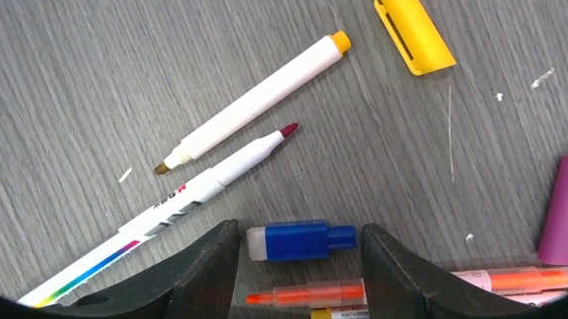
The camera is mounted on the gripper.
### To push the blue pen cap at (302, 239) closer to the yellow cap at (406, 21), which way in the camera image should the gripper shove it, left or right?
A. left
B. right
B. right

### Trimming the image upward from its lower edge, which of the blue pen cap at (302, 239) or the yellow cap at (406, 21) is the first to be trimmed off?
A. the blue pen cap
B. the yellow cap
A. the blue pen cap

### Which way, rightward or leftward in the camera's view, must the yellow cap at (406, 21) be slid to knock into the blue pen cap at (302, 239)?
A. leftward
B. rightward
A. leftward

